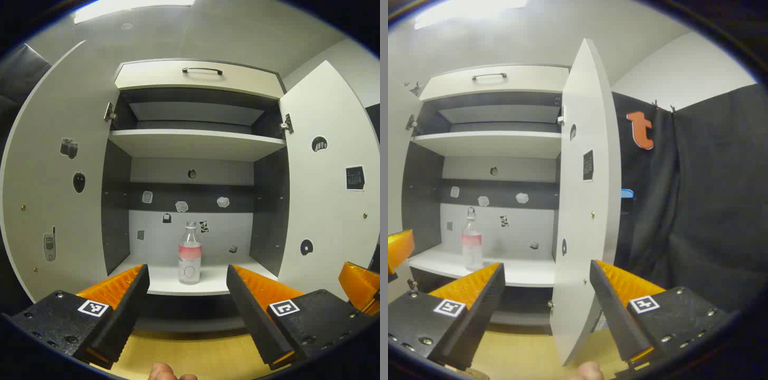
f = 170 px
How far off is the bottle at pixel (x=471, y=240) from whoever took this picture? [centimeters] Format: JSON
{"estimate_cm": 36.8}
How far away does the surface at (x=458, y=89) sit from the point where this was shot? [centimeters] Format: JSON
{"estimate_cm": 33.4}
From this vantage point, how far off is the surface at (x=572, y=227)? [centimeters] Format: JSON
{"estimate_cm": 28.8}
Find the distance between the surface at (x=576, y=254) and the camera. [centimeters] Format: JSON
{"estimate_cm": 25.1}
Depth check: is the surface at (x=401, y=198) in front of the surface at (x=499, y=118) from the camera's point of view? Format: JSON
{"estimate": true}
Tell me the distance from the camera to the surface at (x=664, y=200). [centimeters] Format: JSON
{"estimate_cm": 88.7}
